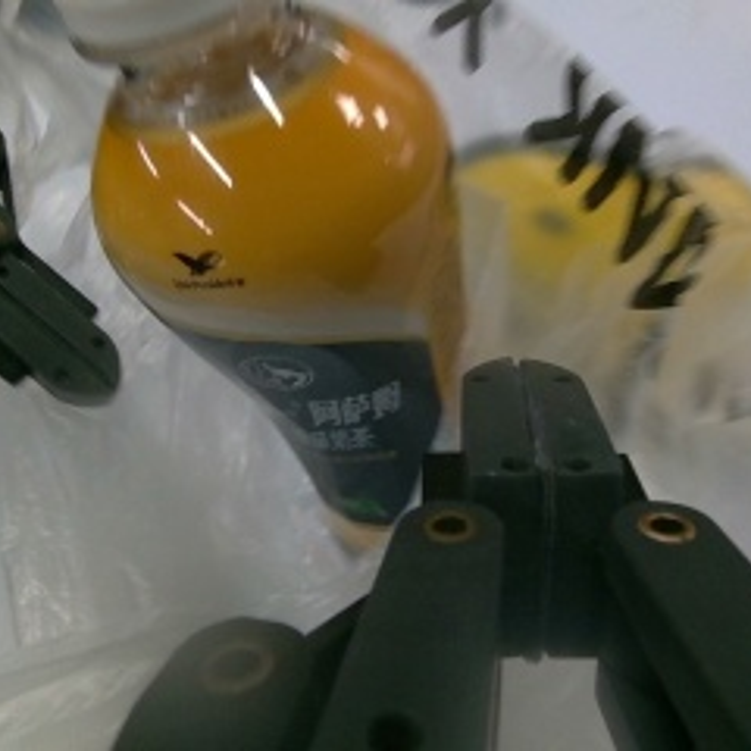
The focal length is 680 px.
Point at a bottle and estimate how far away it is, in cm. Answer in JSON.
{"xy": [273, 204], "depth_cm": 8.9}
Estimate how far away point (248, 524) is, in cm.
21.7
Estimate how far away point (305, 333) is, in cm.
10.3
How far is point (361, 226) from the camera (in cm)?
9.4
